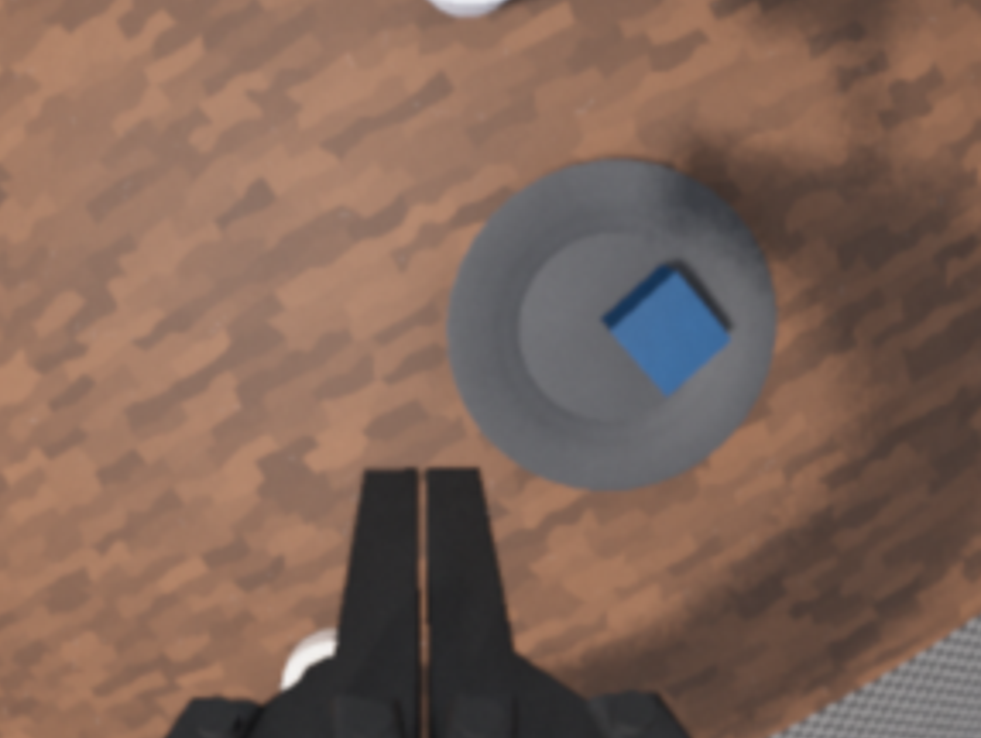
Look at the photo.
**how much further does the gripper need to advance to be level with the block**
0.310 m

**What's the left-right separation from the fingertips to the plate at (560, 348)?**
0.089 m right

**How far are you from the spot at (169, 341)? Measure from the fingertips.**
0.433 m

